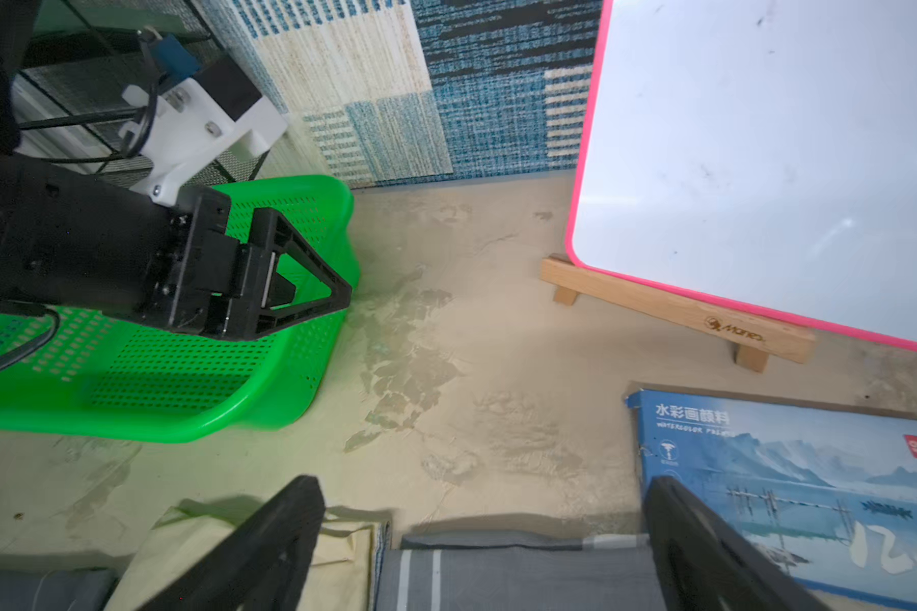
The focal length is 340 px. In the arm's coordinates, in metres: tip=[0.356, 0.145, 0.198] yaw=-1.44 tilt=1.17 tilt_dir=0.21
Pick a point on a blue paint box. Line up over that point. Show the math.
Blue paint box: at (793, 476)
Spot straight below the gripper: (531, 565)
Gap right in the picture ≈ 0.171 m
Gap up in the picture ≈ 0.042 m
Picture right, in the arm's axes = (cos(yaw), sin(yaw)) = (cos(-1.44), sin(-1.44)) = (0.130, -0.991)
Picture up, in the arm's axes = (-sin(yaw), cos(yaw)) = (0.991, 0.130)
Move = gap right · picture right + gap up · picture up = 0.171 · (0.130, -0.991) + 0.042 · (0.991, 0.130) = (0.064, -0.164) m
Goal = tip + move = (0.356, 0.145) + (0.064, -0.164) = (0.420, -0.019) m
Length of the move = √(0.064² + (-0.164)²) = 0.176 m
Lined up already (within 0.02 m)? 0.176 ≥ 0.02, so no
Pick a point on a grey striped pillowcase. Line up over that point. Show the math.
Grey striped pillowcase: at (518, 577)
Spot straight below the gripper: (531, 565)
Gap right in the picture ≈ -0.008 m
Gap up in the picture ≈ -0.006 m
Picture right, in the arm's axes = (cos(yaw), sin(yaw)) = (cos(-1.44), sin(-1.44)) = (0.130, -0.991)
Picture up, in the arm's axes = (-sin(yaw), cos(yaw)) = (0.991, 0.130)
Move = gap right · picture right + gap up · picture up = -0.008 · (0.130, -0.991) + (-0.006) · (0.991, 0.130) = (-0.007, 0.007) m
Goal = tip + move = (0.356, 0.145) + (-0.007, 0.007) = (0.349, 0.152) m
Length of the move = √((-0.007)² + 0.007²) = 0.010 m
Lined up already (within 0.02 m)? 0.010 < 0.02, so yes
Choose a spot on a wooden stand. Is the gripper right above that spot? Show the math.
Wooden stand: at (678, 312)
Spot straight below the gripper: (531, 565)
Gap right in the picture ≈ 0.125 m
Gap up in the picture ≈ 0.141 m
Picture right, in the arm's axes = (cos(yaw), sin(yaw)) = (cos(-1.44), sin(-1.44)) = (0.130, -0.991)
Picture up, in the arm's axes = (-sin(yaw), cos(yaw)) = (0.991, 0.130)
Move = gap right · picture right + gap up · picture up = 0.125 · (0.130, -0.991) + 0.141 · (0.991, 0.130) = (0.156, -0.106) m
Goal = tip + move = (0.356, 0.145) + (0.156, -0.106) = (0.512, 0.039) m
Length of the move = √(0.156² + (-0.106)²) = 0.189 m
Lined up (within 0.02 m)? 0.189 ≥ 0.02, so no
